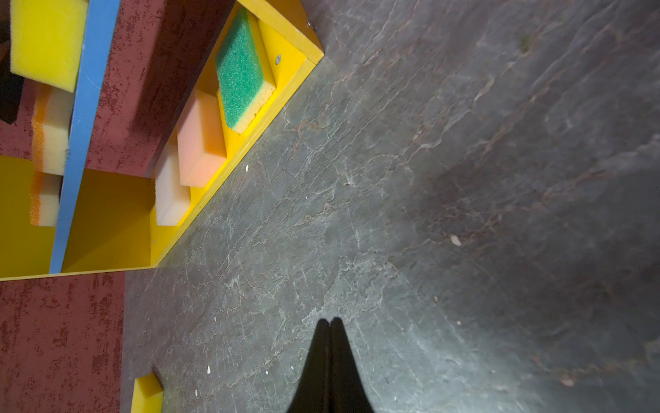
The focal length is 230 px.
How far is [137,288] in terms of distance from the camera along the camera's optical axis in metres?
0.560

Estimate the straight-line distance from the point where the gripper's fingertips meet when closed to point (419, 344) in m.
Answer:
0.073

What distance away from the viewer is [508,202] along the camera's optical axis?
4.49 inches

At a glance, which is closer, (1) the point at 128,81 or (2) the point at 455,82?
(2) the point at 455,82

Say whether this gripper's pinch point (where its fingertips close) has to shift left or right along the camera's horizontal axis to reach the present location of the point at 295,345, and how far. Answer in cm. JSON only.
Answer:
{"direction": "left", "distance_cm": 2.5}

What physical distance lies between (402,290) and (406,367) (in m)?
0.041

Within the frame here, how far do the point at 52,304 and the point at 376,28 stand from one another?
0.923 metres

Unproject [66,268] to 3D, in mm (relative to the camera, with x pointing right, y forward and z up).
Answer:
(-427, 381, -105)

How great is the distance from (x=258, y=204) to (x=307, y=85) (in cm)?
12.6

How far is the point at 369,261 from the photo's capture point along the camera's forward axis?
0.526 feet

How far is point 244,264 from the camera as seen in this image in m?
0.263

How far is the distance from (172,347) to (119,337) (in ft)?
1.476

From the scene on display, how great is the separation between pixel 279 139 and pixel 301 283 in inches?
5.39

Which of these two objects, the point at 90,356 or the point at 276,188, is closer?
the point at 276,188

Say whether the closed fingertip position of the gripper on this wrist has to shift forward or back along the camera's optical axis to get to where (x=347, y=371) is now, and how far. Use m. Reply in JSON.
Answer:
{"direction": "back", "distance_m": 0.028}

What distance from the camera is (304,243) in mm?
204

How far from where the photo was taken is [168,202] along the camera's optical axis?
1.125 feet

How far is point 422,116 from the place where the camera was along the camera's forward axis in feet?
0.480

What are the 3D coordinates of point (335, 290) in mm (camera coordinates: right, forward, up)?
(7, 177, -64)

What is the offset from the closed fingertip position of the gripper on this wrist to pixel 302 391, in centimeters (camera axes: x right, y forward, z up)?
(-0.5, -3.3, 0.3)

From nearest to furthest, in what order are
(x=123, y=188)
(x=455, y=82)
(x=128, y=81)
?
(x=455, y=82) → (x=128, y=81) → (x=123, y=188)

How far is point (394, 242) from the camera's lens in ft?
0.494

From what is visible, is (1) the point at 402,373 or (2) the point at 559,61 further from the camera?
(1) the point at 402,373

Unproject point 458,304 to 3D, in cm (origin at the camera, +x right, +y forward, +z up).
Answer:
(7.0, 12.4, -5.2)

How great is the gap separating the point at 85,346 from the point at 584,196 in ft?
3.138

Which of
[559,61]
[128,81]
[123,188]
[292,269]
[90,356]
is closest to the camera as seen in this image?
[559,61]

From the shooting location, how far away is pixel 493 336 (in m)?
0.113
